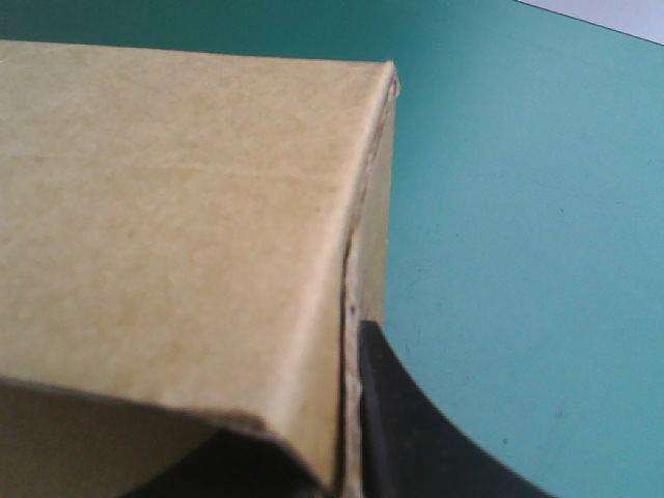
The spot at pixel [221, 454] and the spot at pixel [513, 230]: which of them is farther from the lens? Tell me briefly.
My answer is the spot at pixel [513, 230].
